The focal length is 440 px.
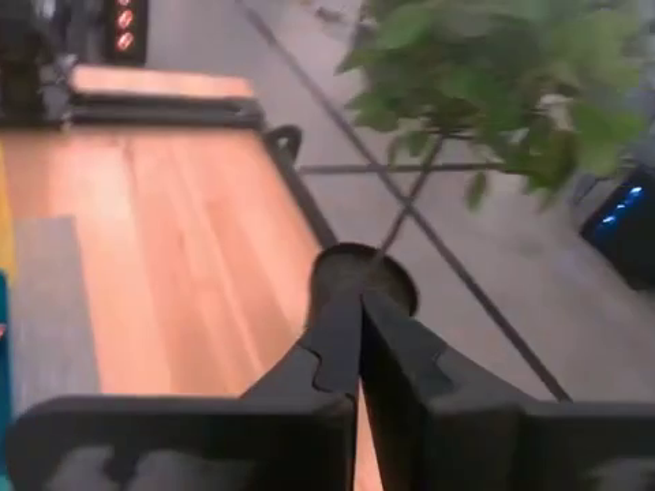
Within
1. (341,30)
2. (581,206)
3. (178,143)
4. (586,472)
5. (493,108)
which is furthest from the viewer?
(341,30)

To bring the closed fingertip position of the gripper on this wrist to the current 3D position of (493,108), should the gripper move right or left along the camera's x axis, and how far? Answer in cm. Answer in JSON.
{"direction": "right", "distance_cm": 9.1}

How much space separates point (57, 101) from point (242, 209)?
313mm

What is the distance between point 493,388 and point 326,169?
222.3 cm

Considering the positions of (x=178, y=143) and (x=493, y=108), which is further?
(x=178, y=143)

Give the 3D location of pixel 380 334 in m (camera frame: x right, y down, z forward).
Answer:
(0.010, 0.017, 0.083)

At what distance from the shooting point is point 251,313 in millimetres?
513

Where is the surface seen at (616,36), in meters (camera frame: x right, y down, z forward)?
(0.162, -0.118, 0.250)

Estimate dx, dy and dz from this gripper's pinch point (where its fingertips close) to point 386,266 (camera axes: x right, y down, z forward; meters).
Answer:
(0.060, 0.006, 0.386)

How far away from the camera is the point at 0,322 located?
387mm

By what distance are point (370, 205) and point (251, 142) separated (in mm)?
1423

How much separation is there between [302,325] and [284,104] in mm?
2279

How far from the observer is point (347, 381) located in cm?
6.5

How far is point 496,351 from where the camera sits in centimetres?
181.1

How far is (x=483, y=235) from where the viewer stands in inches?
94.19

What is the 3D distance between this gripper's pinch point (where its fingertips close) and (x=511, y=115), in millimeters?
211

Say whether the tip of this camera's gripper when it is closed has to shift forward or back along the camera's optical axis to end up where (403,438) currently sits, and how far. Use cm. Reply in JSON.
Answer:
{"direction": "back", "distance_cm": 3.9}

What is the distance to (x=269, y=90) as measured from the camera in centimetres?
266.0

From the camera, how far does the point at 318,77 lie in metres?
3.033

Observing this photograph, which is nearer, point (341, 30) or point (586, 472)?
point (586, 472)

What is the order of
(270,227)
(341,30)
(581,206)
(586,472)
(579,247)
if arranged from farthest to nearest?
(341,30)
(581,206)
(579,247)
(270,227)
(586,472)

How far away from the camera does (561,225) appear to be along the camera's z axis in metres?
2.767

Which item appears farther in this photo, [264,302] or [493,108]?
[264,302]

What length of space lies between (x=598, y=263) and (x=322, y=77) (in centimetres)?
210.6

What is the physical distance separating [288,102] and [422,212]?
1.036 m

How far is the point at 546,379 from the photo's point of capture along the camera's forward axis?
5.817ft

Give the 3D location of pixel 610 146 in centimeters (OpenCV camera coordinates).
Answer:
(16.7, -5.8, 26.4)
